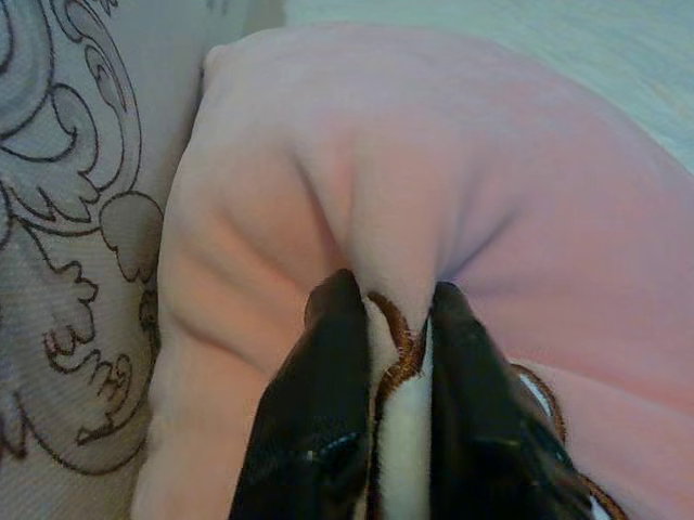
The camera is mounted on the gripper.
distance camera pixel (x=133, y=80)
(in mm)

The camera sees pixel (x=133, y=80) at a depth of 149 mm.

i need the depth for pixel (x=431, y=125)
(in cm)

The z-distance from the camera to pixel (x=431, y=125) is 10.2 cm.

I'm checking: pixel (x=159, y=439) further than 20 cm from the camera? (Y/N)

N

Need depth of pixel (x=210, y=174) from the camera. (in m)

Pixel (x=210, y=174) has a depth from the camera of 0.122 m.

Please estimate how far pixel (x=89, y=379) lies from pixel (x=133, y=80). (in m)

Measured point to point, pixel (x=89, y=379) and pixel (x=133, y=80) are 0.100 m apart.

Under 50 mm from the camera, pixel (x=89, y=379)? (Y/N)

N

